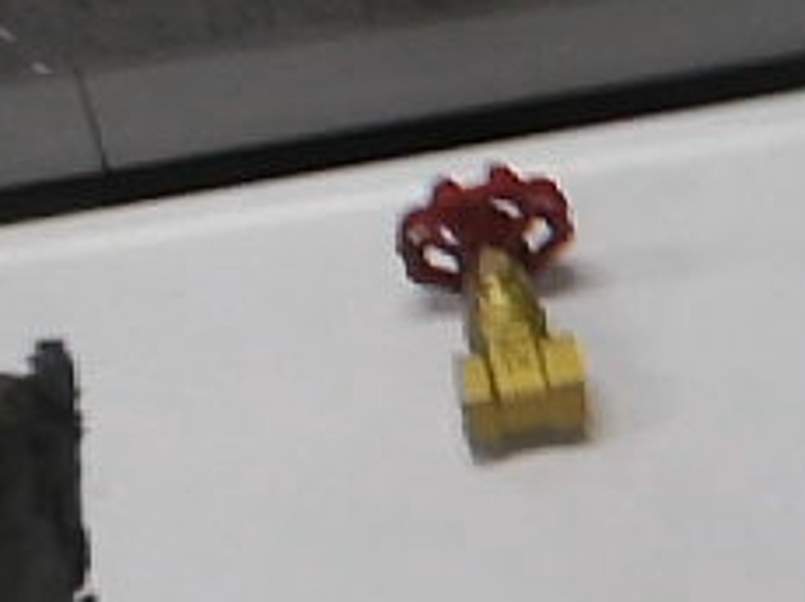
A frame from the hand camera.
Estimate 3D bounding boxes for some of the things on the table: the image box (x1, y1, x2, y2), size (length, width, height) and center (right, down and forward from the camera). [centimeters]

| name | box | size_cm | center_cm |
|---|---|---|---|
| brass valve | [458, 245, 588, 455] | [5.0, 3.2, 2.7] | [3.3, 1.4, 48.4] |

